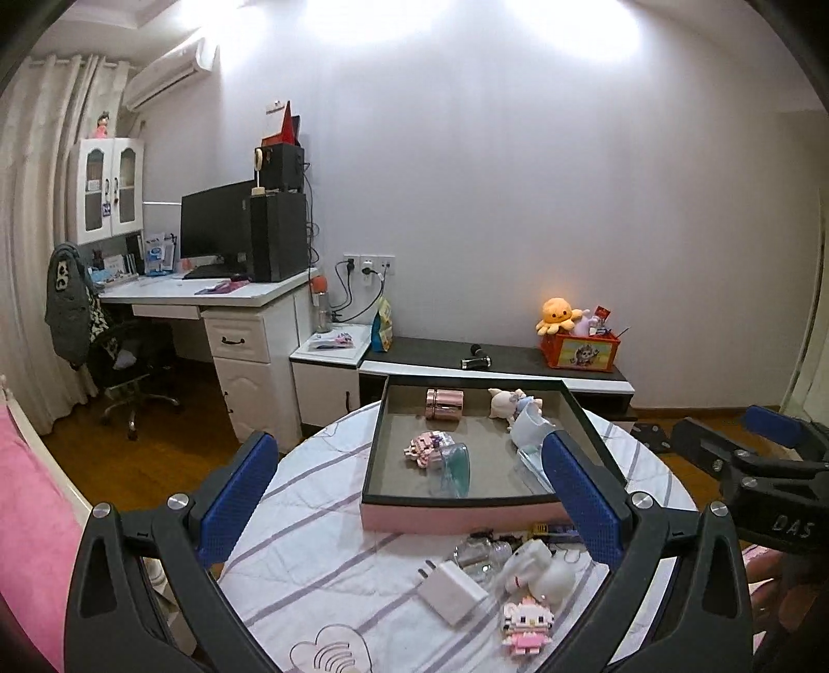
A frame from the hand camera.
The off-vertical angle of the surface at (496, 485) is 89 deg.
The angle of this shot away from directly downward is 67 deg.
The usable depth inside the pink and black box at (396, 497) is 5.2cm.
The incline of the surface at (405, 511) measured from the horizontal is 85 deg.
